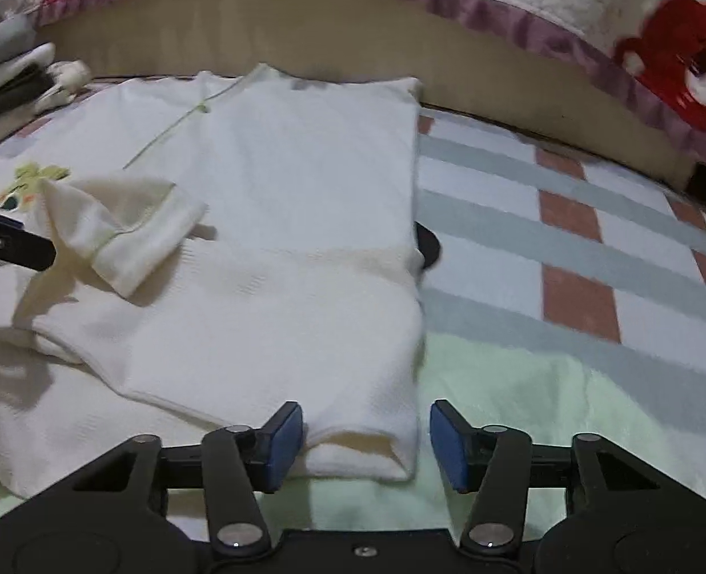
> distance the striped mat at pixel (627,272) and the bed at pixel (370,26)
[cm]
47.0 cm
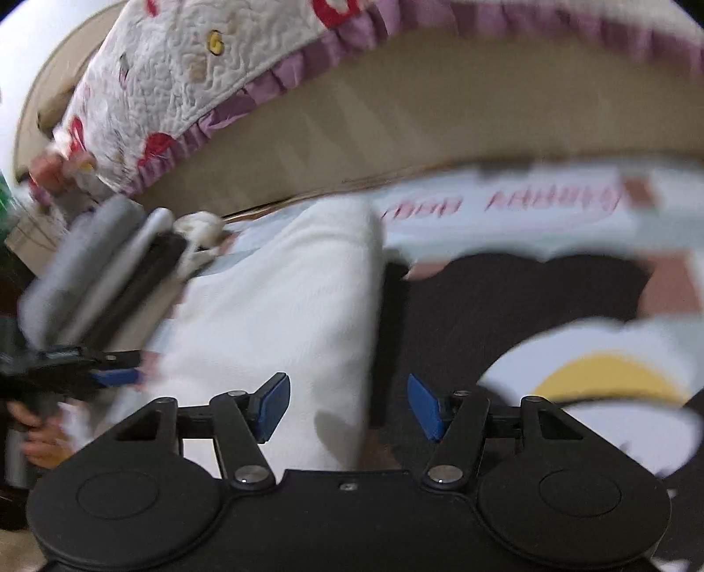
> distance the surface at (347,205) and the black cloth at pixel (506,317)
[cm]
15.3 cm
